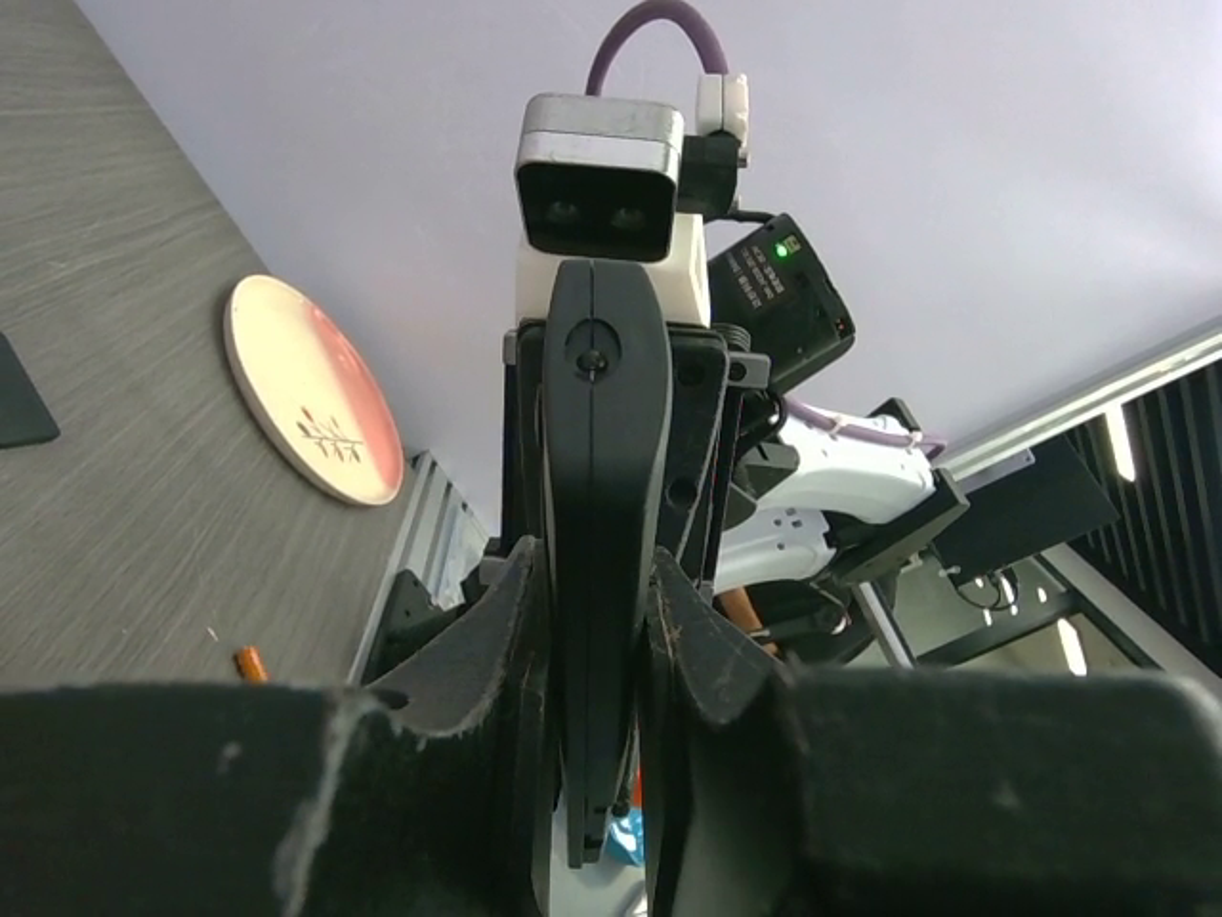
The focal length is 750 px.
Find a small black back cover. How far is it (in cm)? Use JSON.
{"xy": [27, 425], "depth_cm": 34.2}
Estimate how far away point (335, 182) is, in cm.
66.3
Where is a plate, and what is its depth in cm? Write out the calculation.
Position in the image: (312, 392)
Edge pixels: (238, 284), (385, 503)
Size in the image = sqrt((385 - 238)**2 + (503 - 284)**2) = 264 px
True size ~ 20.5 cm
Distance = focal length * true size / size in the image = 750 * 20.5 / 264 = 58.2 cm
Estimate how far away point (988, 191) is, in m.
0.727
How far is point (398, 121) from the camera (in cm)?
64.8
